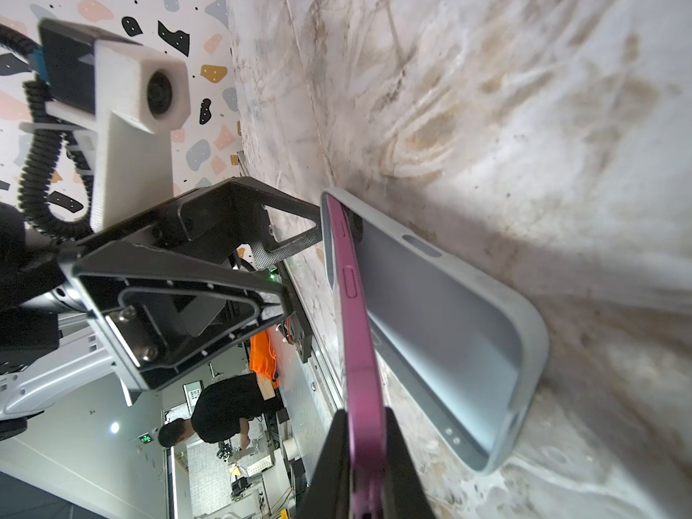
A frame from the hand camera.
The point at 391,387 or the point at 412,49: which one is nearer the camera?
Answer:
The point at 412,49
Determine whether the point at 558,161 or the point at 398,407 is closer to the camera.
Answer:
The point at 558,161
What depth does the camera see the point at 593,368 at?
Answer:
7.1 centimeters
I'd like the distance from the camera to the point at 284,33.
Answer:
22.5 centimeters
Checking: how far is the point at 376,385 from my camera right now?
Answer:
7.1 centimeters
I need the actual distance from the point at 391,387 to the point at 593,368, not the on-screen one.
Answer:
12.5 centimeters
How much is the distance from the point at 398,407 to the point at 412,49?
Answer:
17.4 centimeters
